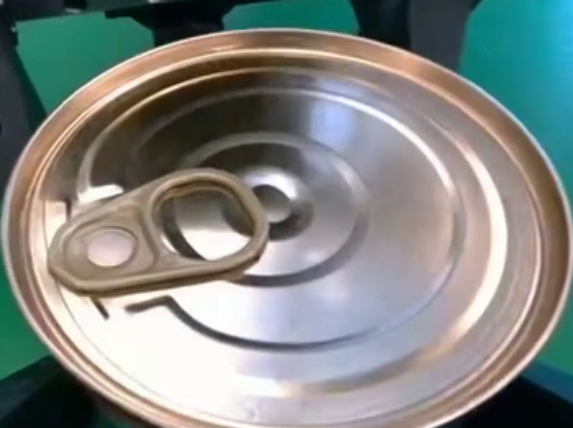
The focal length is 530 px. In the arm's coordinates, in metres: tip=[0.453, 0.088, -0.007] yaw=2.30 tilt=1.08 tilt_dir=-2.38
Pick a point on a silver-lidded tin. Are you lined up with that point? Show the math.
Silver-lidded tin: at (283, 371)
Going straight down, the gripper lands at: (280, 364)
Error right in the picture ≈ 0.000 m
Error up in the picture ≈ -0.021 m
Picture right, in the arm's axes = (cos(yaw), sin(yaw)) = (cos(2.30), sin(2.30)) = (-0.666, 0.746)
Picture up, in the arm's axes = (-sin(yaw), cos(yaw)) = (-0.746, -0.666)
Move = error right · picture right + error up · picture up = 0.000 · (-0.666, 0.746) + (-0.021) · (-0.746, -0.666) = (0.016, 0.014) m
Target = tip + move = (0.453, 0.088) + (0.016, 0.014) = (0.469, 0.102) m
Distance to move = √(0.016² + 0.014²) = 0.021 m
Lined up (within 0.02 m)? 0.021 ≥ 0.02, so no
